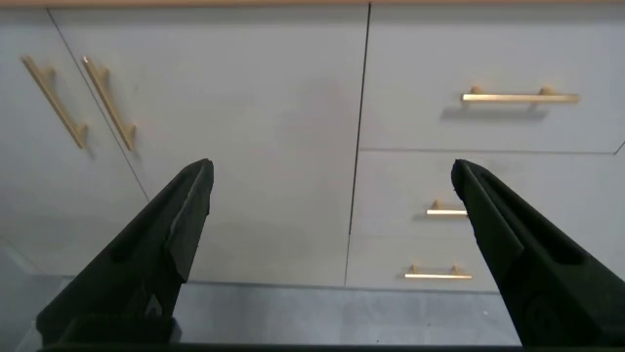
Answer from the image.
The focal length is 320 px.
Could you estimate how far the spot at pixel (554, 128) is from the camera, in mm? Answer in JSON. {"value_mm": 453}
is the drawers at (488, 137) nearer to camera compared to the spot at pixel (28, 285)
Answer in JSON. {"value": true}
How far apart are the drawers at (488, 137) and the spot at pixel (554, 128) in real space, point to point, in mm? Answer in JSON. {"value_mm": 89}
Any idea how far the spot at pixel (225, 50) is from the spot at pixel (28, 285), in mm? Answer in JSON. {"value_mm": 869}
